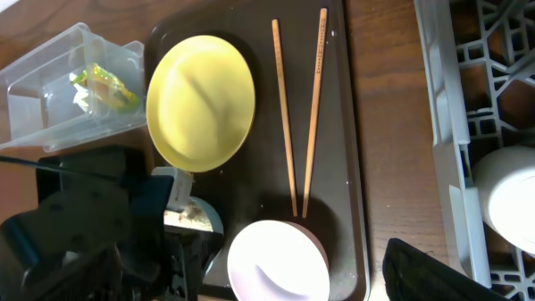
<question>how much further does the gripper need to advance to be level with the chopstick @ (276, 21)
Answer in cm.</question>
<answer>roughly 31.6 centimeters</answer>
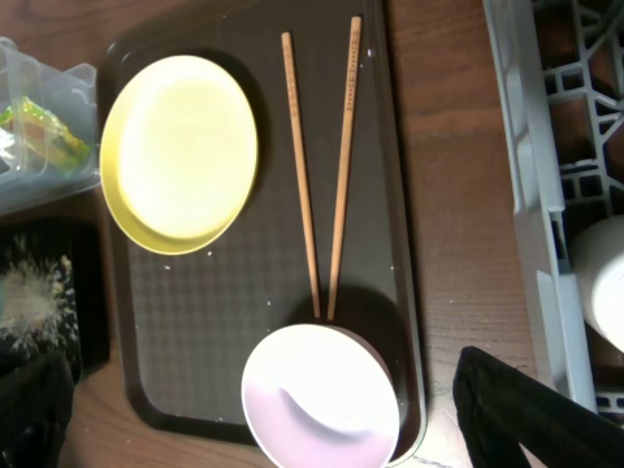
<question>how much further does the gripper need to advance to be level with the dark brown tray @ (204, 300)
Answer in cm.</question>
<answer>roughly 26.8 centimeters</answer>
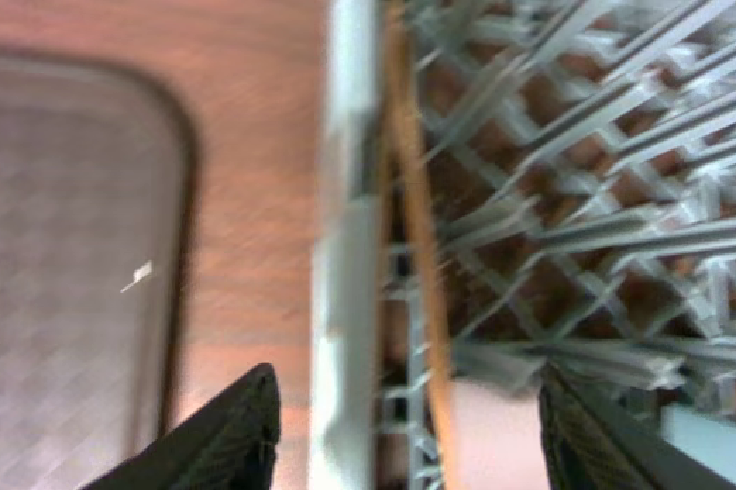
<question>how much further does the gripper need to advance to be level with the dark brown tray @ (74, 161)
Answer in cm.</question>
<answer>roughly 13.1 centimeters</answer>
